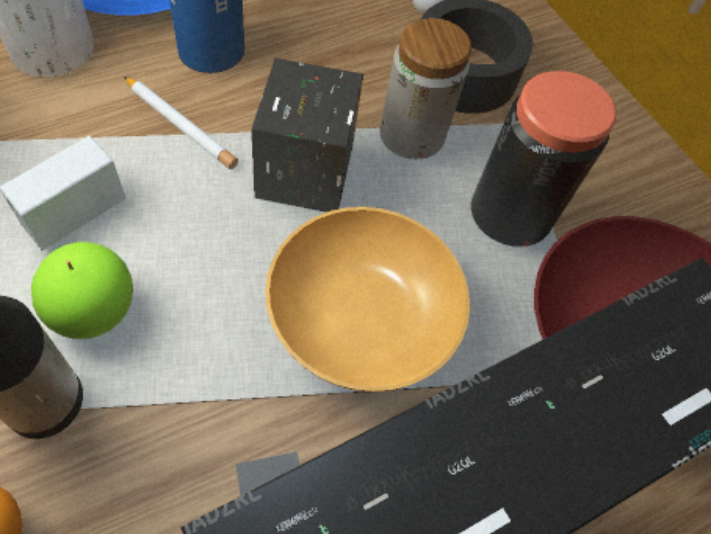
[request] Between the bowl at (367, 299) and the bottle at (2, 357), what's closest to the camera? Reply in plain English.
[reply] Between the bowl at (367, 299) and the bottle at (2, 357), the one that comes first in depth is the bottle.
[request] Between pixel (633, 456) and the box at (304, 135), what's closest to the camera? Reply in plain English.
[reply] Between pixel (633, 456) and the box at (304, 135), the one that comes first in depth is pixel (633, 456).
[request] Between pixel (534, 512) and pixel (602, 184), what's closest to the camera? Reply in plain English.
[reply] Between pixel (534, 512) and pixel (602, 184), the one that comes first in depth is pixel (534, 512).
